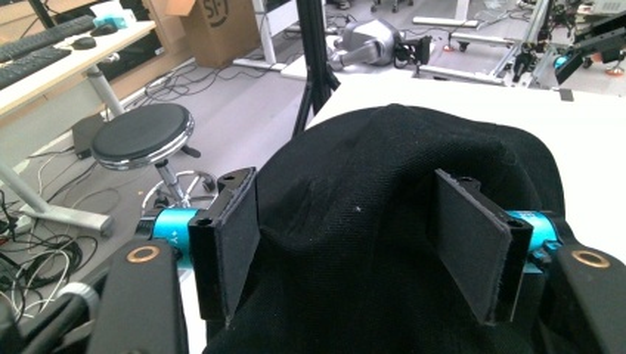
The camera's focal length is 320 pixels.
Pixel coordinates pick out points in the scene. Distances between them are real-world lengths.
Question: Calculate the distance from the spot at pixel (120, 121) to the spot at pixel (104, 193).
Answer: 64.2 centimeters.

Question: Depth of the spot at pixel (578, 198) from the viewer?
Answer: 43.0 centimeters.

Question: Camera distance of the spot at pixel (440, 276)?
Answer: 10.7 centimeters.

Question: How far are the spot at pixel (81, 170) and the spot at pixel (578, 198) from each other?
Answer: 201.3 centimeters.

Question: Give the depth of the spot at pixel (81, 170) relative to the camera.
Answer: 167.8 centimeters.

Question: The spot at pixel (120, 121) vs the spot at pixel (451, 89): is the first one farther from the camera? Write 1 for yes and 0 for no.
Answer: 1

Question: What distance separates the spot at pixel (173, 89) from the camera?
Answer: 227.8 centimeters.

